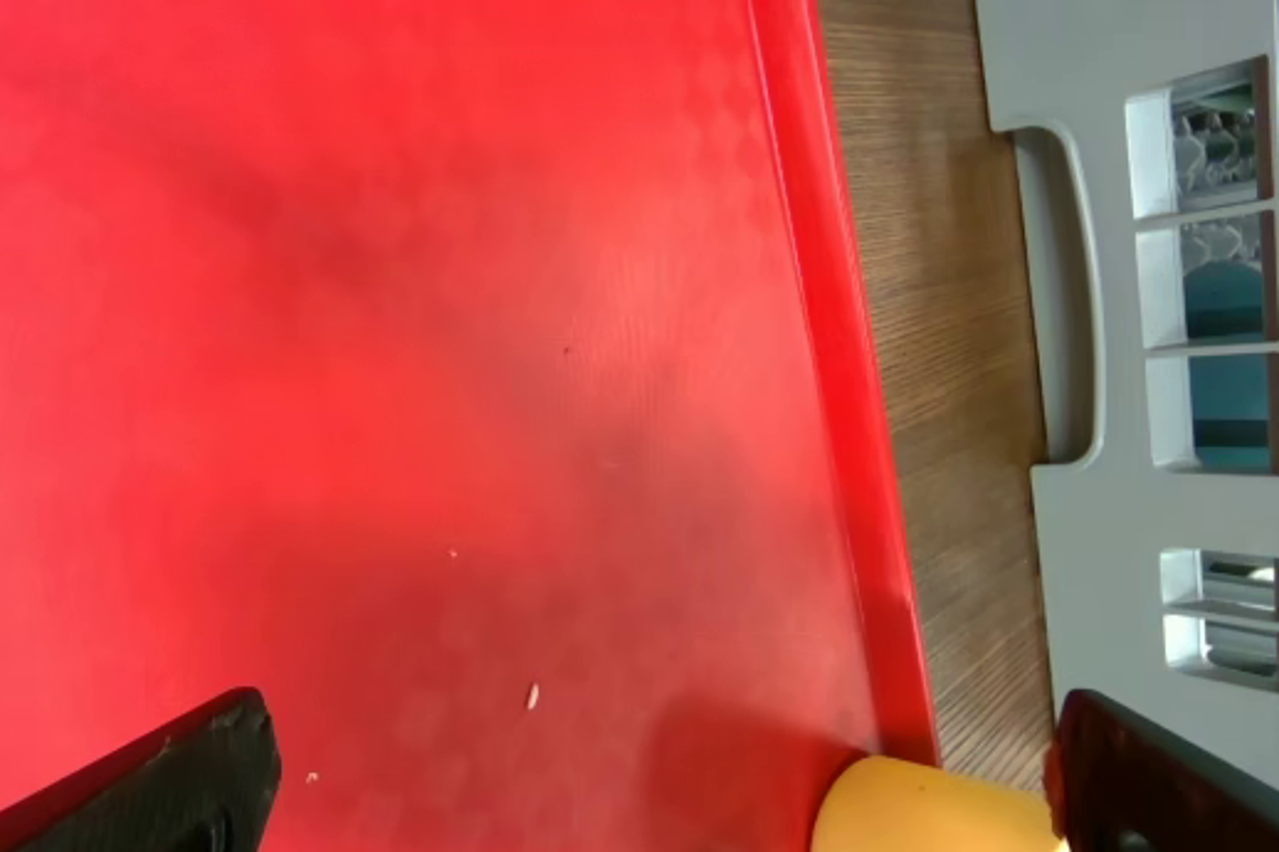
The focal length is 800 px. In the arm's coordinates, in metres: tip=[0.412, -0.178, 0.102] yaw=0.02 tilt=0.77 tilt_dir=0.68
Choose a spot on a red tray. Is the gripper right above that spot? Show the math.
Red tray: pixel (381, 403)
Going straight down, the gripper lands at: (369, 585)
Error right in the image ≈ 0.002 m
Error up in the image ≈ 0.042 m
Image right, in the arm's axes = (cos(yaw), sin(yaw)) = (cos(0.02), sin(0.02)) = (1.000, 0.020)
Image up, in the arm's axes = (-sin(yaw), cos(yaw)) = (-0.020, 1.000)
Move = error right * image right + error up * image up = 0.002 * (1.000, 0.020) + 0.042 * (-0.020, 1.000) = (0.001, 0.042) m
Target = tip + move = (0.412, -0.178) + (0.001, 0.042) = (0.413, -0.136) m
Length of the move = sqrt(0.001^2 + 0.042^2) = 0.042 m
Lined up (within 0.02 m)? 0.042 >= 0.02, so no
